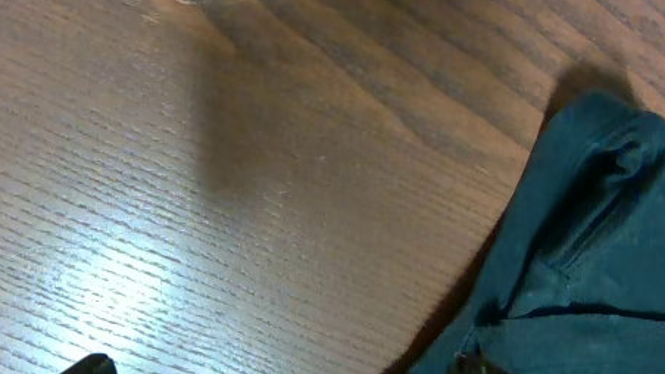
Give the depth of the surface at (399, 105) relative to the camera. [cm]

18.7 cm.

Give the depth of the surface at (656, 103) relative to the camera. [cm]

21.0 cm.

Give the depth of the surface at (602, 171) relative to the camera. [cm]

20.6 cm.

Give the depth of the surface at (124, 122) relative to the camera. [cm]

16.5 cm.

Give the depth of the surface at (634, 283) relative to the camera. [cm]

21.8 cm.

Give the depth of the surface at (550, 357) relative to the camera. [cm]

21.7 cm.

